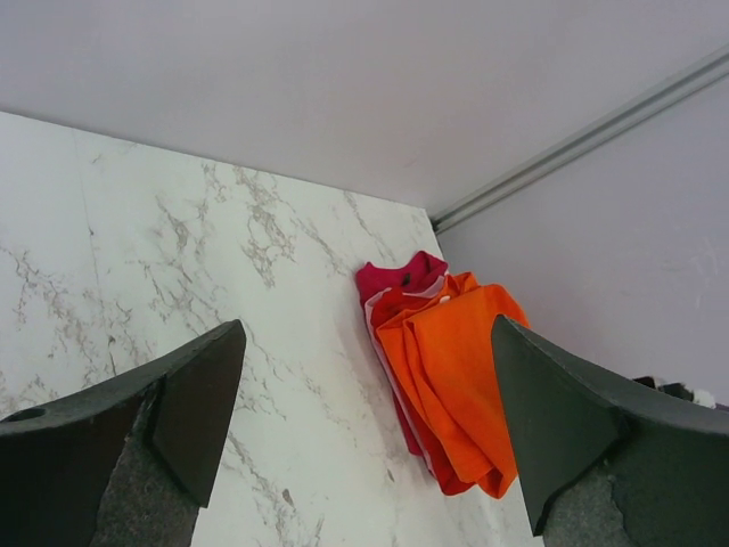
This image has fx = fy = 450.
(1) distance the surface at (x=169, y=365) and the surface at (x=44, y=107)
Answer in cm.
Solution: About 32.7 cm.
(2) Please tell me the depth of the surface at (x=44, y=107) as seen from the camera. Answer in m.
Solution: Roughly 0.324 m from the viewpoint.
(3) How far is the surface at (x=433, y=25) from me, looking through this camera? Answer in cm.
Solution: About 36.7 cm.
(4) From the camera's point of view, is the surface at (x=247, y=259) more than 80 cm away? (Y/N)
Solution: N
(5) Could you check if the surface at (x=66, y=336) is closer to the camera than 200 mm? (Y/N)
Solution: N
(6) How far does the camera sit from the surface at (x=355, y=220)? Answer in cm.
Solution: 58.5 cm or so.
